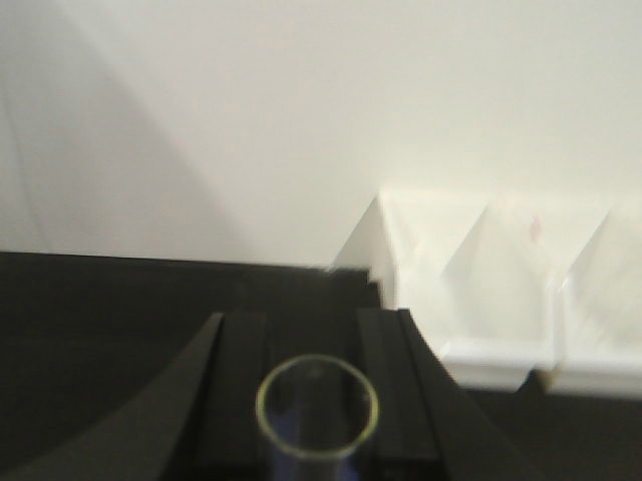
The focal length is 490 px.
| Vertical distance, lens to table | 375 millimeters |
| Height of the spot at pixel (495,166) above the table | 167 millimeters |
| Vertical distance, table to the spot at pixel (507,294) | 68 millimeters |
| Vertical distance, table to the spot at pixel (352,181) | 132 millimeters |
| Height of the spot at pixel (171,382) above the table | 310 millimeters |
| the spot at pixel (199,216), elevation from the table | 65 millimeters |
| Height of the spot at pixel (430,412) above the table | 310 millimeters |
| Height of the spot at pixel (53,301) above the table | 0 millimeters |
